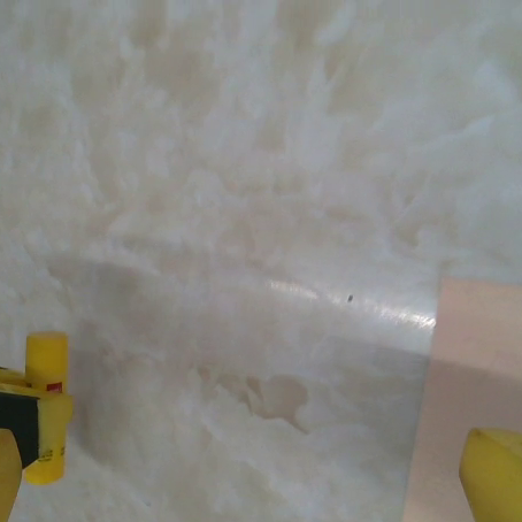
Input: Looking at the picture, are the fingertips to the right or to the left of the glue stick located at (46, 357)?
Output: right
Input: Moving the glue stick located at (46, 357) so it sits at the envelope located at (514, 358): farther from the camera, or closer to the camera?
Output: closer
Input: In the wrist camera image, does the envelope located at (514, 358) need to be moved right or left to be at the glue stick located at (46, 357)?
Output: left
